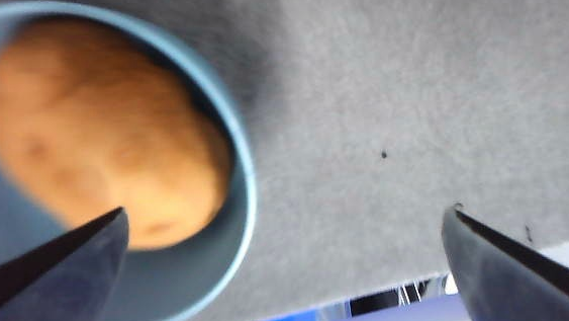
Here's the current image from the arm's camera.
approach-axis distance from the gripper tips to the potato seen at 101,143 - 0.013 meters
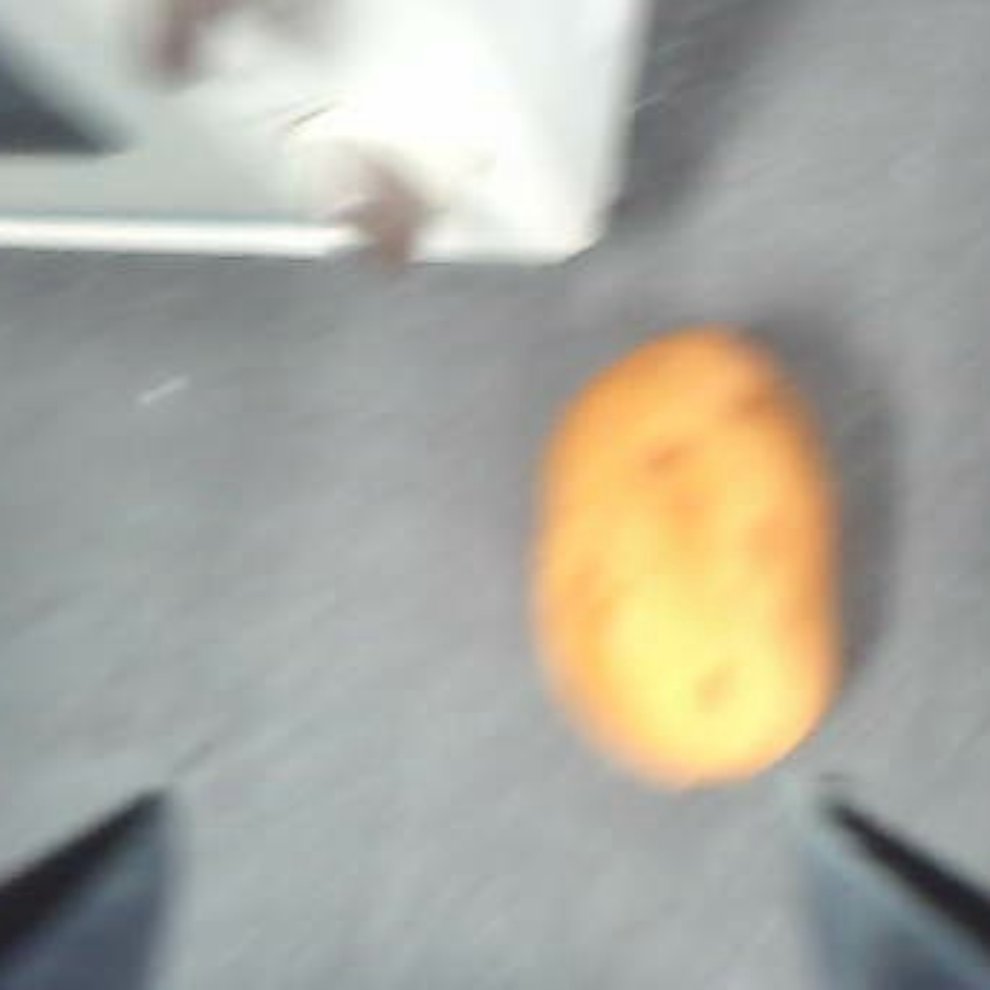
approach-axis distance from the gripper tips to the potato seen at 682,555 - 0.128 meters
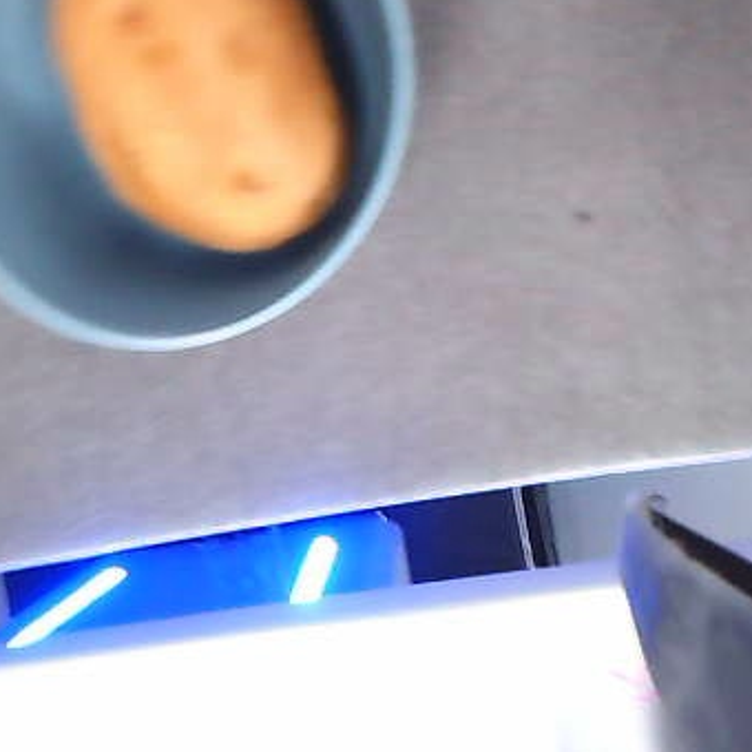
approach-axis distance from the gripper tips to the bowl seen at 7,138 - 0.152 meters
